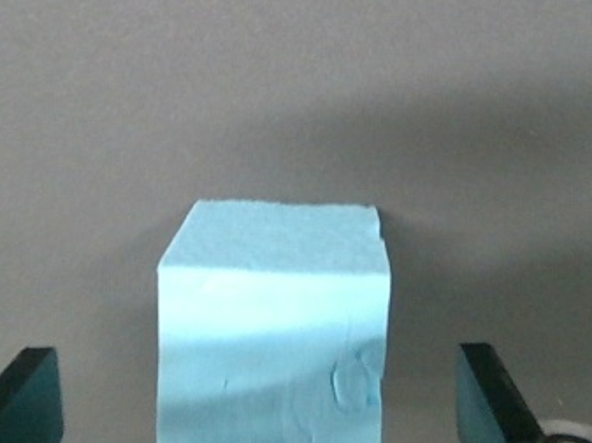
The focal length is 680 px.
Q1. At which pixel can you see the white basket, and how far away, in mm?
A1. not in the image

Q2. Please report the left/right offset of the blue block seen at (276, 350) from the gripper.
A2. 4 millimetres right

